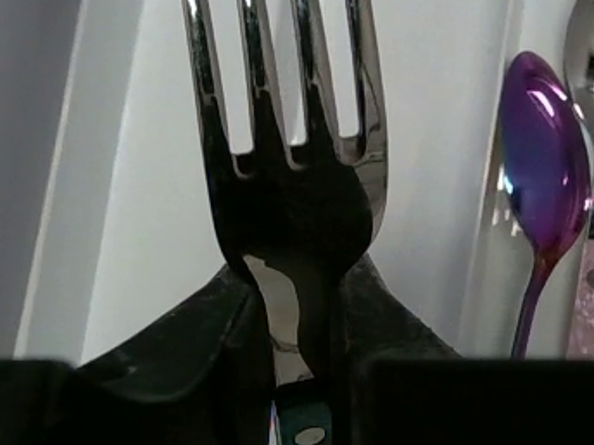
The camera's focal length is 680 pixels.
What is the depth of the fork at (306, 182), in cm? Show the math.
Physical size ≈ 2.9 cm
Edges: (210, 196), (386, 172)
Size in the image = √((386 − 210)² + (196 − 172)²) = 178 px
Depth = focal length × physical size ÷ size in the image = 680 × 2.9 ÷ 178 = 11.1 cm
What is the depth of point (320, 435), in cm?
11.4
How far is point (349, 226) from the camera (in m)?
0.111
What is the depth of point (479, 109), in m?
0.243
